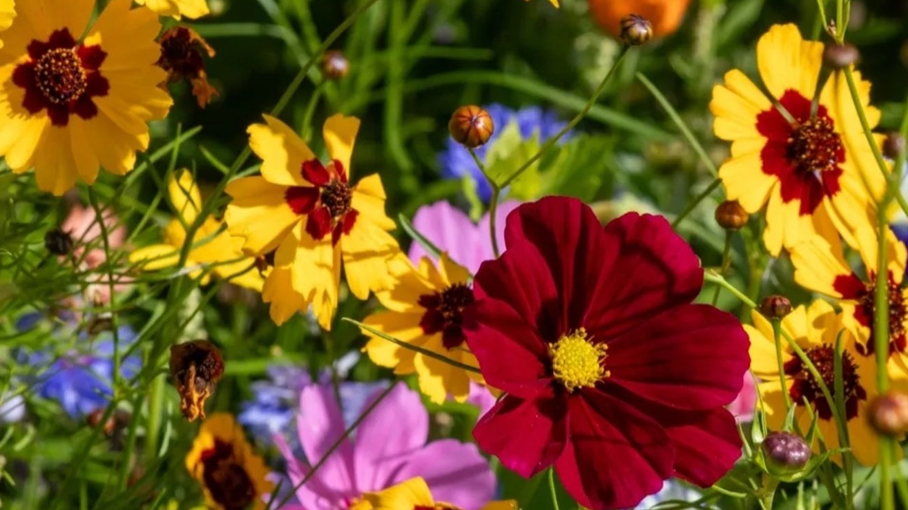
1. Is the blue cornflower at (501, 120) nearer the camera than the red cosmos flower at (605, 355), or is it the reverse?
the red cosmos flower
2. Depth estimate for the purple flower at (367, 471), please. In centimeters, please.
54.6 centimeters
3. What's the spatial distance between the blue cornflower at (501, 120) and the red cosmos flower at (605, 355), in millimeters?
298 millimeters
